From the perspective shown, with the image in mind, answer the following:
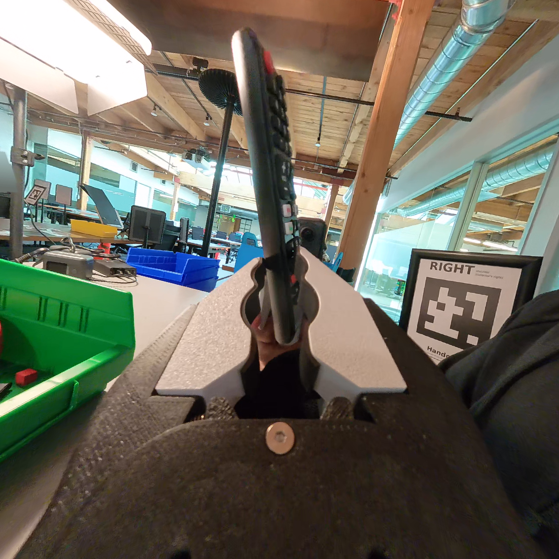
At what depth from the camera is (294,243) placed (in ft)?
0.488

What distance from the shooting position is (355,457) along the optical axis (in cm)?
4.7

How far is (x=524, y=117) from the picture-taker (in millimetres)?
2026

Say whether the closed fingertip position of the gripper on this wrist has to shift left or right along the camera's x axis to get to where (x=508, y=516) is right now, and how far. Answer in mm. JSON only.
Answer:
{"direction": "right", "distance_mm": 41}

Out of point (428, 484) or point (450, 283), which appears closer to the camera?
point (428, 484)

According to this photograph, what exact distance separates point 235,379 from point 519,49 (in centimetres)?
375.3

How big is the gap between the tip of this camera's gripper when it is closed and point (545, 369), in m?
0.273

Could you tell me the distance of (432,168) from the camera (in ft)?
11.517

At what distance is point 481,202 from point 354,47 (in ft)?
9.243

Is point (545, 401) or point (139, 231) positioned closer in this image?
point (545, 401)

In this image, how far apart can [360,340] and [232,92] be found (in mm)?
1815

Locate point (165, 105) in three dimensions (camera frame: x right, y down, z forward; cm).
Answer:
(-210.4, -319.7, 431.8)

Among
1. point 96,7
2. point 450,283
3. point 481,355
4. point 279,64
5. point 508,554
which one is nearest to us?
point 508,554

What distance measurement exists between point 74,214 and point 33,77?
16.621 feet

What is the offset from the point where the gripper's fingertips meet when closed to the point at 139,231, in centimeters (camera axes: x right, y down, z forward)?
(-120.1, -39.4, 186.1)

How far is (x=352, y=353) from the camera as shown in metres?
0.073

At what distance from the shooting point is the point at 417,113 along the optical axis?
2.360 meters

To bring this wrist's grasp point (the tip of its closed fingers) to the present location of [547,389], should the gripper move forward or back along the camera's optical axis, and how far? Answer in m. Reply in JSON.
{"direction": "forward", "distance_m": 0.051}

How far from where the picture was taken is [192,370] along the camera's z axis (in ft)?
0.226

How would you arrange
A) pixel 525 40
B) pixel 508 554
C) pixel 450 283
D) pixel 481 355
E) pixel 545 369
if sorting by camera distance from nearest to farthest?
pixel 508 554, pixel 545 369, pixel 481 355, pixel 450 283, pixel 525 40

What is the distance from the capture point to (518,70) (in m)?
2.222

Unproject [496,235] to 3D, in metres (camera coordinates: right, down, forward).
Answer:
(2.889, -0.583, 3.122)

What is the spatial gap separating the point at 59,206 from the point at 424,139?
664.5 cm

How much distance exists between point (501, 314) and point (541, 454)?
0.405 meters

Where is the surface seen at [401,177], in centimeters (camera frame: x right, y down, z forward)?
(237.6, -198.4, 457.3)

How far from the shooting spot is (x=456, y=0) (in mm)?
1618
